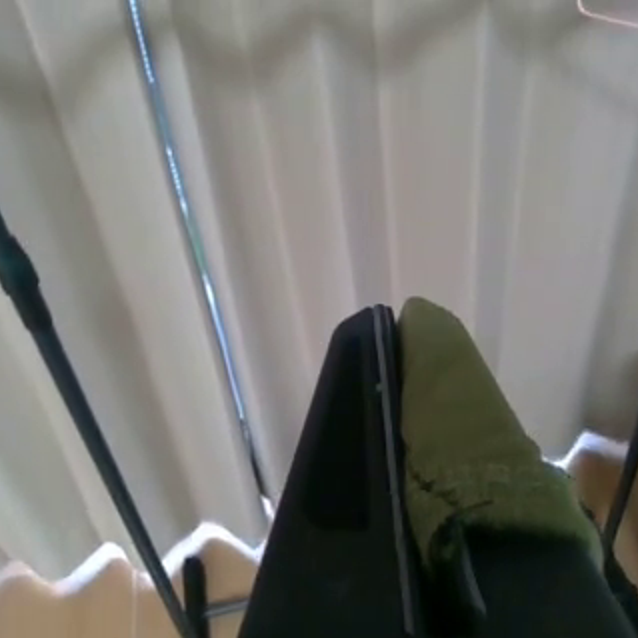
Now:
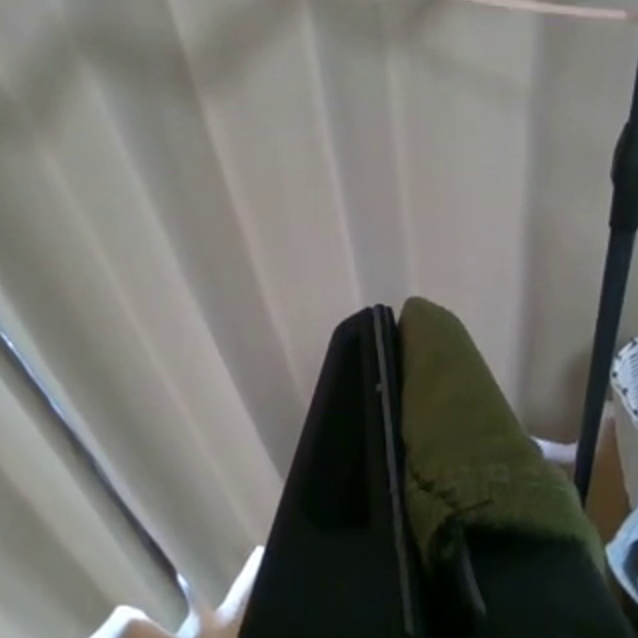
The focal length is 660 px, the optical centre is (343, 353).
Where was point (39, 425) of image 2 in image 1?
[201, 324]
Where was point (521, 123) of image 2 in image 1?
[627, 130]
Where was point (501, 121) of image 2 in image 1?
[611, 127]
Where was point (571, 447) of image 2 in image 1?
[623, 441]
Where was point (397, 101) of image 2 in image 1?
[528, 100]
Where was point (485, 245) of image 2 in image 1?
[579, 233]
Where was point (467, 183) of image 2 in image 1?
[573, 177]
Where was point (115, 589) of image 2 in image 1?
[207, 500]
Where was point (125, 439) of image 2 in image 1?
[258, 353]
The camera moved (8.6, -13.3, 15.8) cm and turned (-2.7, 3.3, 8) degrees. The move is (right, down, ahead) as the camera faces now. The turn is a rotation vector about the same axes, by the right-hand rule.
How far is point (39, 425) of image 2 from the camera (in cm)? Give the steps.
Match in image 1: (201, 324)
Lens distortion: small
Without the rotation = (201, 324) rotated by (2.7, -3.3, -8) degrees = (155, 315)
Disparity in x = 155 − 39 = 116 px
Pixels from centre = 155 − 343 = -188 px
Depth = (focal length × move right − pixels from centre × move ahead) ÷ disparity = (660 × 8.6 − (-188) × 15.8) ÷ 116 = (5676 − (-2970.4)) ÷ 116 = 8646.4 ÷ 116 = 74.5 cm
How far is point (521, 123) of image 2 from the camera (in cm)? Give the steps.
Match in image 1: (627, 130)
Lens distortion: small
Without the rotation = (627, 130) rotated by (2.7, -3.3, -8) degrees = (552, 65)
Disparity in y = 65 − 123 = -58 px
Pixels from centre = 65 − 353 = -288 px
Depth = (focal length × move down − pixels from centre × move ahead) ÷ disparity = (660 × (-13.3) − (-288) × 15.8) ÷ (-58) = (-8778 − (-4550.4)) ÷ (-58) = -4227.6 ÷ (-58) = 72.9 cm
